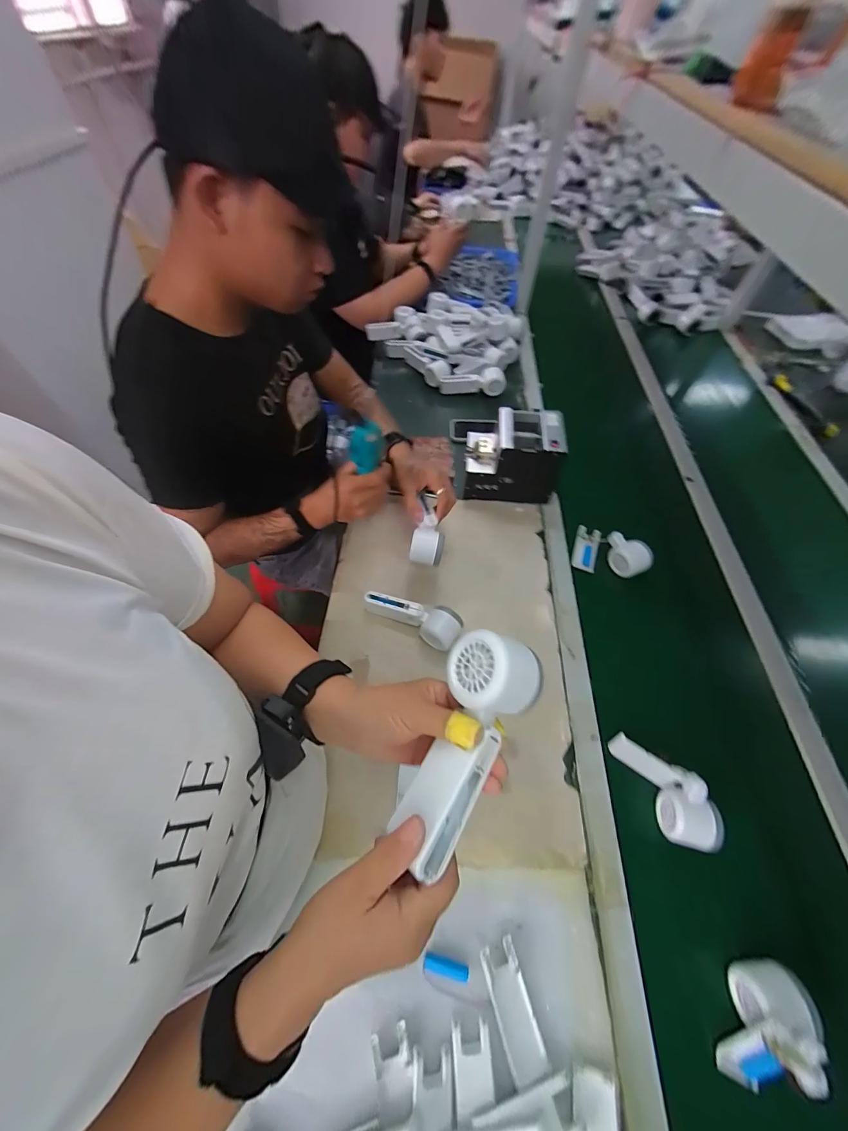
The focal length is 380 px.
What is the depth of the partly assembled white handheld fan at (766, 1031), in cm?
38.4
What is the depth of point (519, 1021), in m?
0.394
